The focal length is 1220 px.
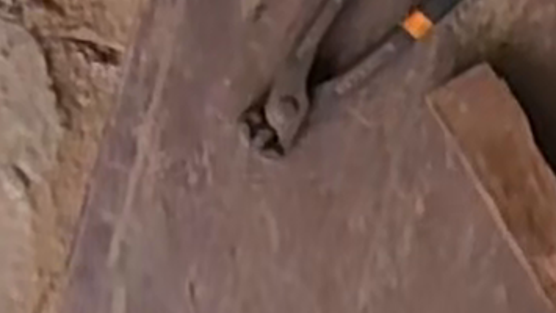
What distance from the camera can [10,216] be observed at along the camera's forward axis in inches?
25.34

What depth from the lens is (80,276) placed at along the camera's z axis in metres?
0.651

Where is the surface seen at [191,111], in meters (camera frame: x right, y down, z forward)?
(-0.043, -0.023, 0.635)

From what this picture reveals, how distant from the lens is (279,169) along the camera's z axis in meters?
0.635

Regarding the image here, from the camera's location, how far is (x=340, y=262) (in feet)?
2.117

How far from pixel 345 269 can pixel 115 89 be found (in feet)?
0.494

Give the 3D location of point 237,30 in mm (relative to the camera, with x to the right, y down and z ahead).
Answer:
(-21, -64, 631)

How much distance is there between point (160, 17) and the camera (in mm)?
636

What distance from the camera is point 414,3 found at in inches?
24.66

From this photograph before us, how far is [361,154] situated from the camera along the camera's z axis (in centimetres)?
63.6

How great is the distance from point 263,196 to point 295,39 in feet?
0.270

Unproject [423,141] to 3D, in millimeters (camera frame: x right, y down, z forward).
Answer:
(76, -8, 637)

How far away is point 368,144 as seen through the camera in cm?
63.6

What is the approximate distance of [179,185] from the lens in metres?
0.641

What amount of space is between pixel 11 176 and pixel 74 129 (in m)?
0.039

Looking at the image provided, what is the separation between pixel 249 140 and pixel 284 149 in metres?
0.018

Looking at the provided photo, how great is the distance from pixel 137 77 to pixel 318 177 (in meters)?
0.106

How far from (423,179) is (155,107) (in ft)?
0.469
